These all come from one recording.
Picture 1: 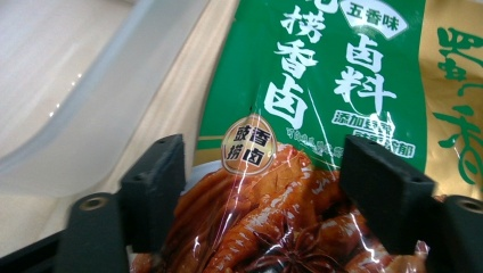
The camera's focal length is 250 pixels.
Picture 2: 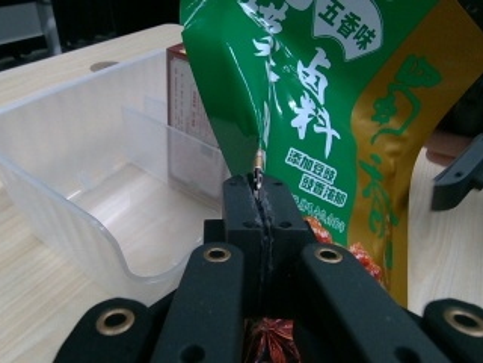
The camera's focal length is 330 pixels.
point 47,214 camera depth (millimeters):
183
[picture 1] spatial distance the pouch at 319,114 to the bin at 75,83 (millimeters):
118
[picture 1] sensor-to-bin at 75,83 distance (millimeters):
122
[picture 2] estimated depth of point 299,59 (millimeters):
145
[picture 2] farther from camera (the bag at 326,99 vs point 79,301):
point 79,301
